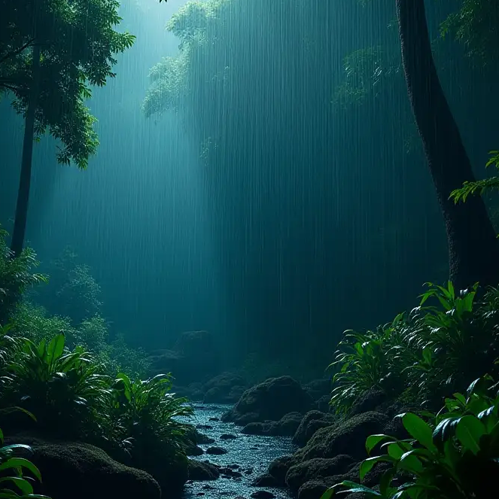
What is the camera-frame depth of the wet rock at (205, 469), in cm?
716.8
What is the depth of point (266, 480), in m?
6.867
